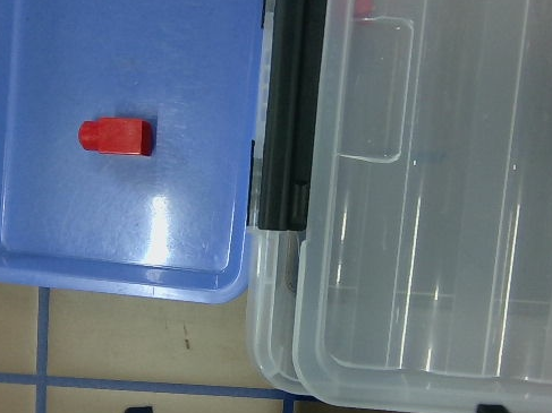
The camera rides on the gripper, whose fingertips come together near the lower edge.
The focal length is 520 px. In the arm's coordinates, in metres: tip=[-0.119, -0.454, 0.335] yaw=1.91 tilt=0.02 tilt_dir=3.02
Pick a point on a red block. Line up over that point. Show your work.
Red block: pixel (118, 137)
Spot straight below the gripper: (294, 291)
Offset right in the image ≈ -0.148 m
Offset up in the image ≈ 0.107 m
Image right, in the arm's axes = (cos(yaw), sin(yaw)) = (cos(1.91), sin(1.91)) = (-0.333, 0.943)
Image up, in the arm's axes = (-sin(yaw), cos(yaw)) = (-0.943, -0.333)
Move = offset right · image right + offset up · image up = -0.148 · (-0.333, 0.943) + 0.107 · (-0.943, -0.333) = (-0.052, -0.175) m
New position = tip + move = (-0.119, -0.454) + (-0.052, -0.175) = (-0.171, -0.629) m
Length of the move = √((-0.052)² + (-0.175)²) = 0.183 m
Already lined up (within 0.02 m)? 0.183 ≥ 0.02, so no
